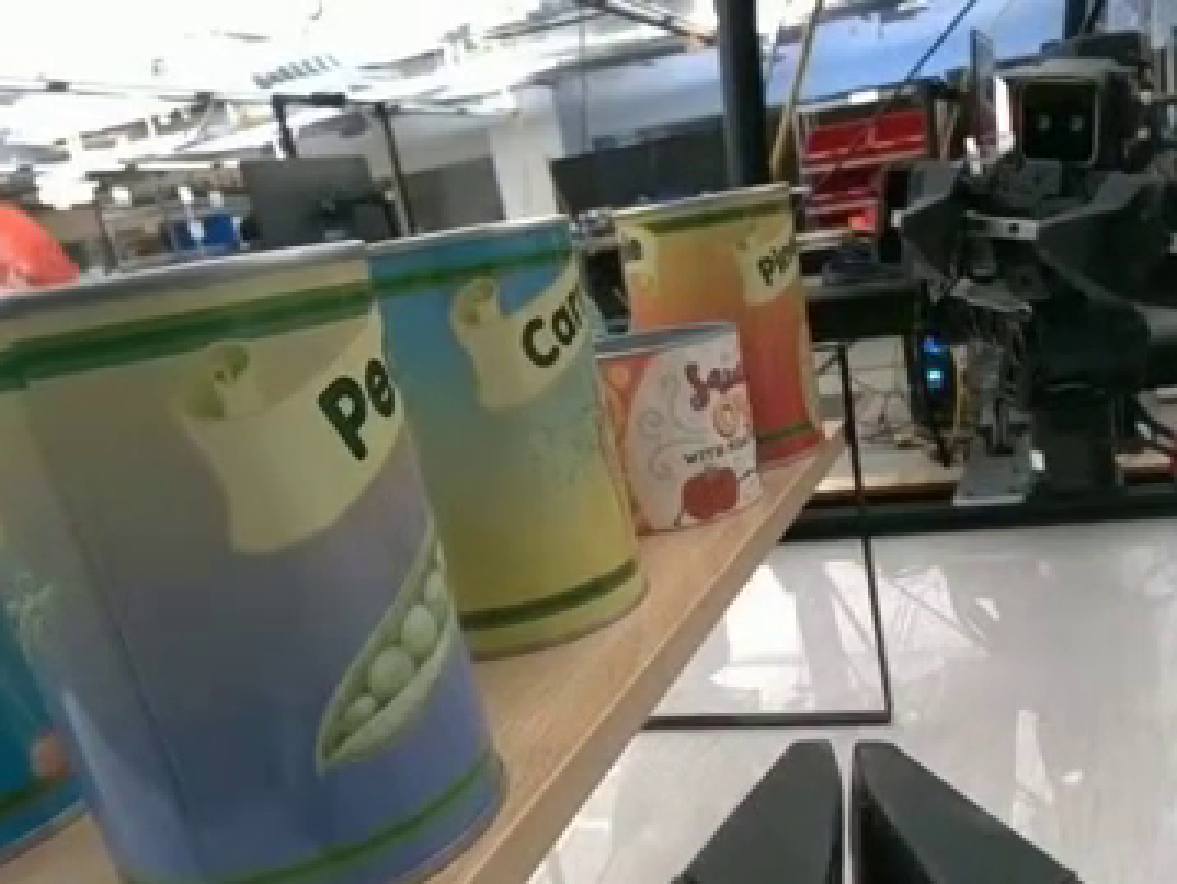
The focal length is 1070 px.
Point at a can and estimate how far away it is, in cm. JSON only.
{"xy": [491, 317], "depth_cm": 23.6}
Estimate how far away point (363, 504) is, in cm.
15.9
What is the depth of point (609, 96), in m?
4.143
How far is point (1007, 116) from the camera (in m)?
0.581
